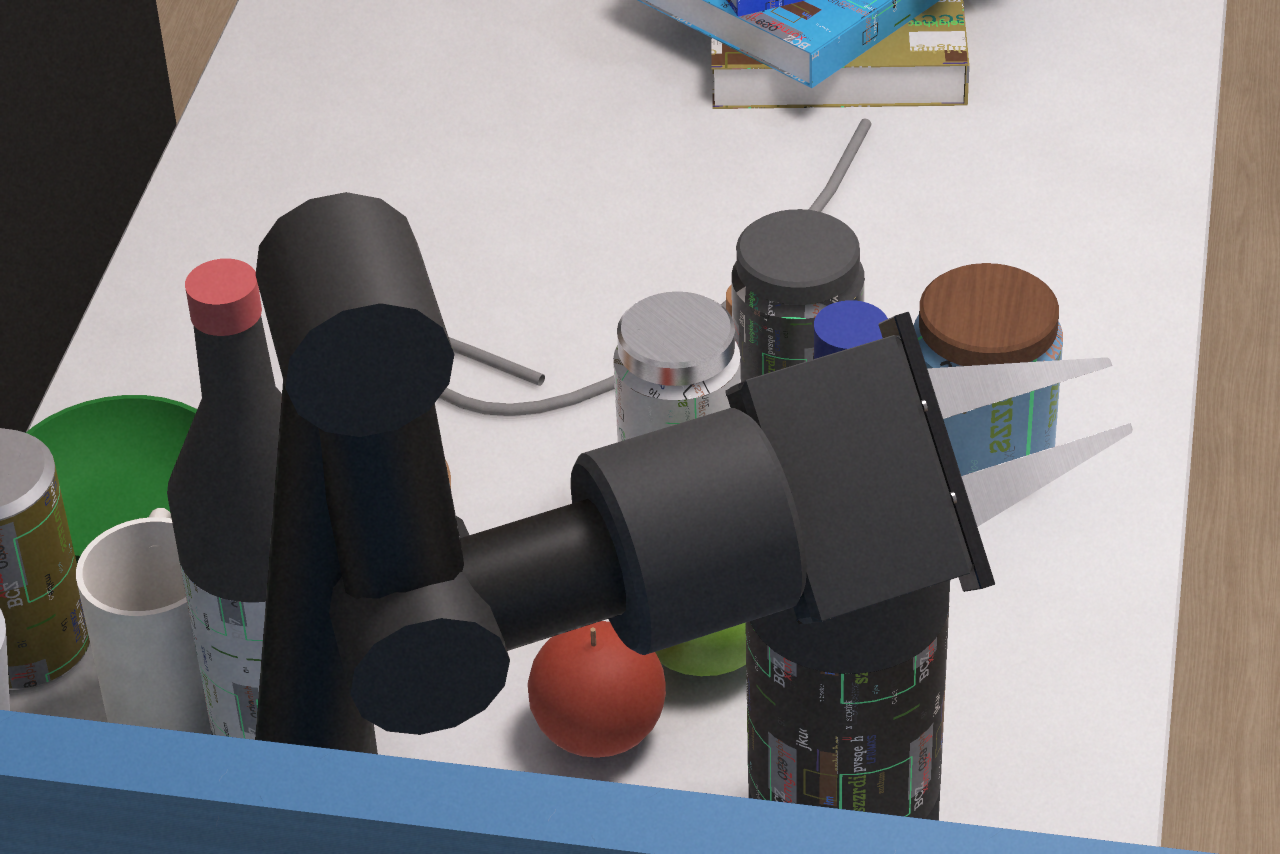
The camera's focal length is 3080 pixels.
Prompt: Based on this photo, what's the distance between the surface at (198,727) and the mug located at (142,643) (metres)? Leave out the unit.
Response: 0.07

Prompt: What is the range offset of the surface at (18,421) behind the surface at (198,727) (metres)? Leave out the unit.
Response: 0.82

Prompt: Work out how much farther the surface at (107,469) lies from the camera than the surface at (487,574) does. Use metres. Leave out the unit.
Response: 0.59

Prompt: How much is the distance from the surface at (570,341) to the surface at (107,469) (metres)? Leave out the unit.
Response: 0.26

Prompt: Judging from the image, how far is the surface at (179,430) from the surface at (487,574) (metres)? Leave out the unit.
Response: 0.63

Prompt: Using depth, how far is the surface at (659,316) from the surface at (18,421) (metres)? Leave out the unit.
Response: 0.93

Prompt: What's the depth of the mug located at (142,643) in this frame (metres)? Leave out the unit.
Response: 1.43

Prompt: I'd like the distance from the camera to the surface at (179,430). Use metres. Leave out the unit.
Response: 1.63

